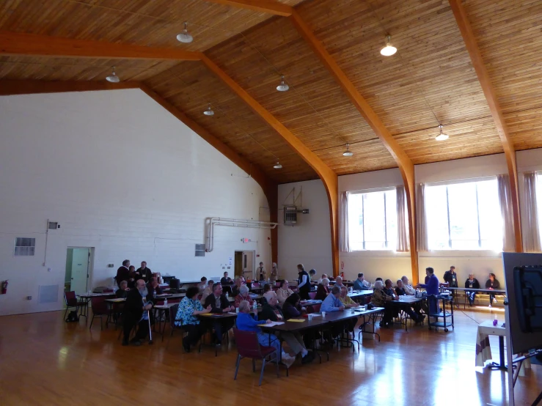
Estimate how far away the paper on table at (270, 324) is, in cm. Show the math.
Endpoints: (259, 324), (284, 322)
Real size: about 36.2 cm
Size in the image = sqrt((284 - 259)^2 + (324 - 322)^2) = 25 px
Focal length: about 390 px
Distance = focal length * real size / size in the image = 390 * 36.2 / 25 = 564.7 cm
